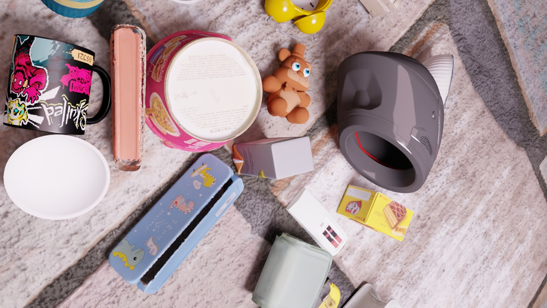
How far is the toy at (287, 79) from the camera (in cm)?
62.3
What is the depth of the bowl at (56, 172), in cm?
47.9
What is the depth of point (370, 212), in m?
0.698
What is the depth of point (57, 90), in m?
0.425
